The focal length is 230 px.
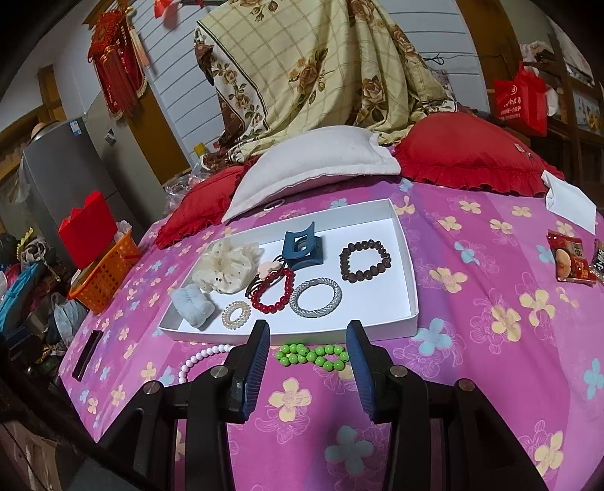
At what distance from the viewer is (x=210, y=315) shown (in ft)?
0.980

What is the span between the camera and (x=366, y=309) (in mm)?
232

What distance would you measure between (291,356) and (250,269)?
6.32 inches

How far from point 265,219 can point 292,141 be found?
22.2 centimetres

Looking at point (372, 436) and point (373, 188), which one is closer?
point (372, 436)

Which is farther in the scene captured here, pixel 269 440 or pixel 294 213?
pixel 294 213

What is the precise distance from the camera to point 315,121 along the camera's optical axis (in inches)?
29.69

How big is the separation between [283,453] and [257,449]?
2.6cm

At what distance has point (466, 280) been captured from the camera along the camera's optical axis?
20.4 cm

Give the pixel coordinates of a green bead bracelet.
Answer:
(311,355)

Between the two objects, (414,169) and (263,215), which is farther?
(263,215)

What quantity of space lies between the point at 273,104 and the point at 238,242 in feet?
2.682

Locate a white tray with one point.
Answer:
(409,286)

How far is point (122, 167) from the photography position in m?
1.292

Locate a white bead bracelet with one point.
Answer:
(199, 357)

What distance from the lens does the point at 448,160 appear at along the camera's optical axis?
1.123 ft

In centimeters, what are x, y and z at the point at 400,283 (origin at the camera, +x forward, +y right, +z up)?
(23.9, 10.5, -1.7)

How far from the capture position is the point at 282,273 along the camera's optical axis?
0.315m

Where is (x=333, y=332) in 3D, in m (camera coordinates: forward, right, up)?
(0.196, 0.025, -0.056)

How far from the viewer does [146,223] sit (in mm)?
1612
